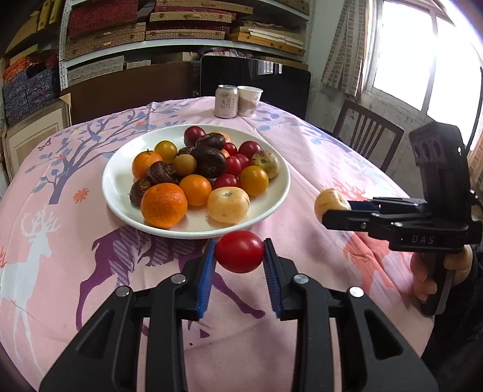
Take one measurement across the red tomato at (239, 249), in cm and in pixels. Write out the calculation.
True size ≈ 2.7 cm
Edges: (239, 230), (239, 273)
Size in the image = 273 - 230 = 43 px
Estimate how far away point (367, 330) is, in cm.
4.2
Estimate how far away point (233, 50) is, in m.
1.080
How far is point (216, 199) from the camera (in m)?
0.182
